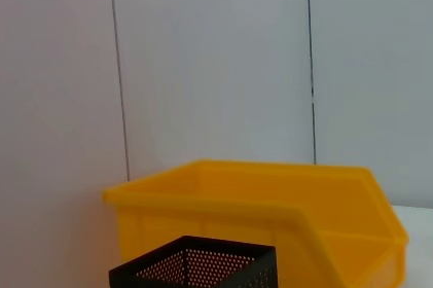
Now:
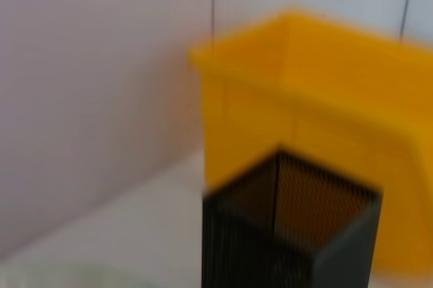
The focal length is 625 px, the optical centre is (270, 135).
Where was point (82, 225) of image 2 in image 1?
out of view
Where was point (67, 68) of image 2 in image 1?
out of view
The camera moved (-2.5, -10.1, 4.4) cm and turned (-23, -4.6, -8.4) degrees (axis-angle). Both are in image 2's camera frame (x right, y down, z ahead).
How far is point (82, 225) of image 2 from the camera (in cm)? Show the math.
Match in image 1: out of view, so can't triangulate
Depth ≈ 45.2 cm
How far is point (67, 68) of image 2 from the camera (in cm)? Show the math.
Match in image 1: out of view, so can't triangulate
Depth ≈ 42.3 cm
